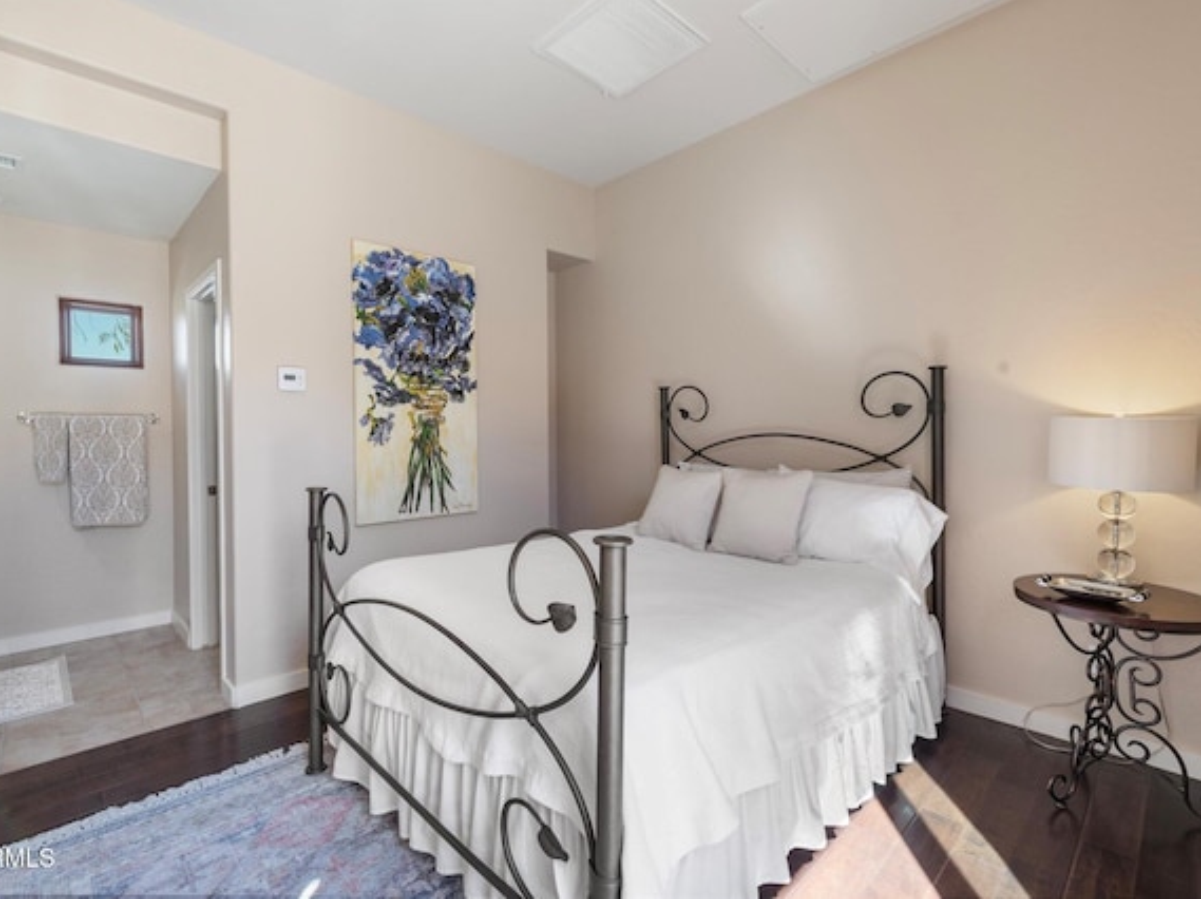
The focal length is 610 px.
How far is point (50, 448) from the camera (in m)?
3.352
